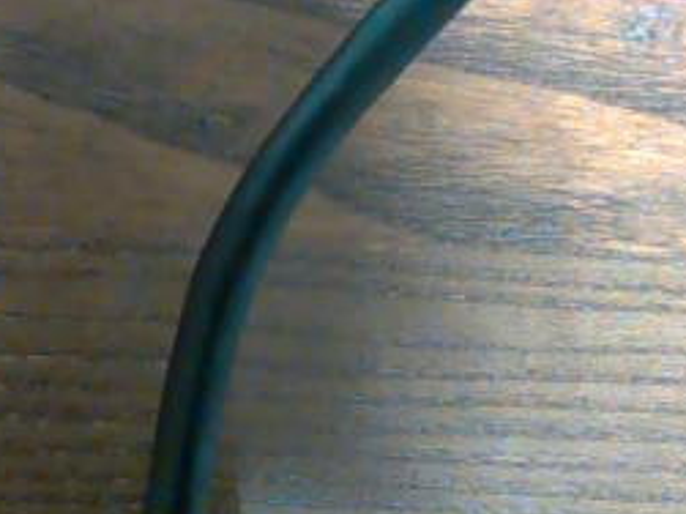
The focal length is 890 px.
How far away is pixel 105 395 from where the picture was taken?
9.4cm

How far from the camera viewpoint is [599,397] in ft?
0.38

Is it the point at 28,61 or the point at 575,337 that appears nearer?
the point at 28,61

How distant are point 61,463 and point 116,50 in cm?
4.5

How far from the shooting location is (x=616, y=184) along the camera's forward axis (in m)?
0.12

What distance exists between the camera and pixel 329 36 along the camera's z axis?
0.10m

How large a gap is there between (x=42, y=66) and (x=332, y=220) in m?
0.04

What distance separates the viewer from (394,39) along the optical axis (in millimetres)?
104

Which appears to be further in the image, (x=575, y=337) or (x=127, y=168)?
(x=575, y=337)

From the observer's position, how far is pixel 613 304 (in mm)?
117

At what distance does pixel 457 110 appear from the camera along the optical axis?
0.11 metres

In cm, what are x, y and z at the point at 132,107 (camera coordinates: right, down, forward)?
(-2.3, -1.6, 9.4)

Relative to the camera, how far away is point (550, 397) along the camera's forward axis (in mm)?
114

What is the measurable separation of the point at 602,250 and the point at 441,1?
3.6 cm

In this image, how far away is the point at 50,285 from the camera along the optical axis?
0.09 metres

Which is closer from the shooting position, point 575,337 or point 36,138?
point 36,138

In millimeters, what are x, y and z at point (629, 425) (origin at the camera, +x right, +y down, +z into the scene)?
(35, 21, 118)

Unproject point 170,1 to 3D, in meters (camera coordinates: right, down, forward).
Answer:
(-0.019, -0.028, 0.095)

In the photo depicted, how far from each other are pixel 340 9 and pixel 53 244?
42 millimetres
